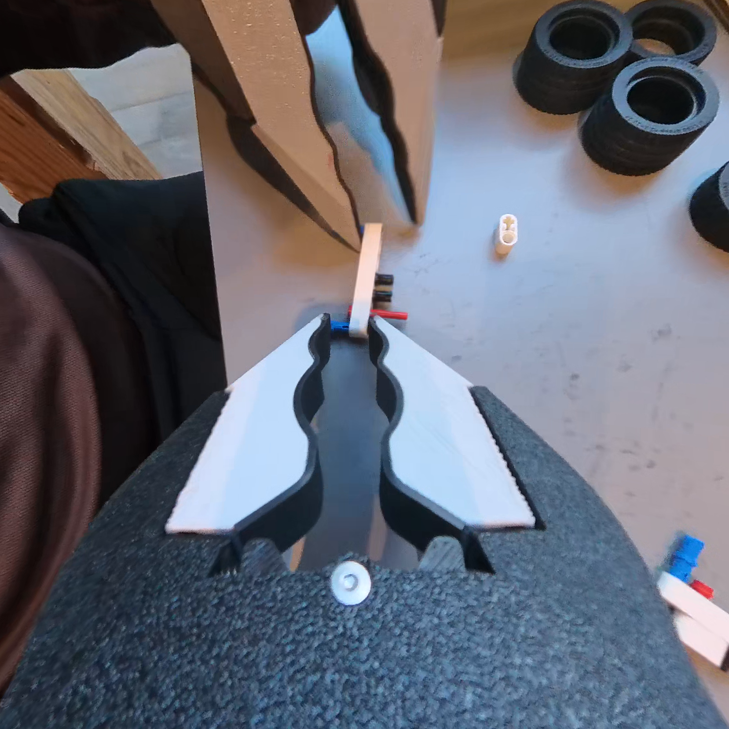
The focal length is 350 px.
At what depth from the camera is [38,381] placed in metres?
0.173

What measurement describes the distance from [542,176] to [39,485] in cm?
28.1

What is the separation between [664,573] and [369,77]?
0.685 ft

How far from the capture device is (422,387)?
0.098 metres

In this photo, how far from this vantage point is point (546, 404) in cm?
14.7

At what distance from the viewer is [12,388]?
0.532ft

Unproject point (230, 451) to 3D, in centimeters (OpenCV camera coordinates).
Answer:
(-3.0, 1.9, 7.7)

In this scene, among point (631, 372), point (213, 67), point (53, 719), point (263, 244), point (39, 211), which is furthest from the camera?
point (39, 211)

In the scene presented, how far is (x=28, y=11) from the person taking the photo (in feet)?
0.628

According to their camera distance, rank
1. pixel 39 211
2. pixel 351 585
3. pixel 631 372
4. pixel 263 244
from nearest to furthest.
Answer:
1. pixel 351 585
2. pixel 631 372
3. pixel 263 244
4. pixel 39 211

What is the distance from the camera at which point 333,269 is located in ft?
0.543

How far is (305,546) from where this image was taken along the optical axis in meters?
0.139

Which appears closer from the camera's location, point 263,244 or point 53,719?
point 53,719

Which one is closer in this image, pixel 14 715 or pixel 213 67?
pixel 14 715

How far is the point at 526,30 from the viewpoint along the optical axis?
7.47 inches

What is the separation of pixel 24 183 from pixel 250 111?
0.825 metres

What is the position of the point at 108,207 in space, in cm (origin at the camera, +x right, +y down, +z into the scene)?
(-22.5, -13.7, 29.9)

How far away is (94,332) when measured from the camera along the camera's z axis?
0.706 ft

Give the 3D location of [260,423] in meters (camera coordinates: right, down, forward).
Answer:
(-0.025, 0.014, 0.085)

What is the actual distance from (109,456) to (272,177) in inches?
7.12

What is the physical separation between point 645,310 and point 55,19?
1.152ft

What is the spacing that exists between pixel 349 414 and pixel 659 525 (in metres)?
0.122

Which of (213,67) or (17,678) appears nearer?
(17,678)
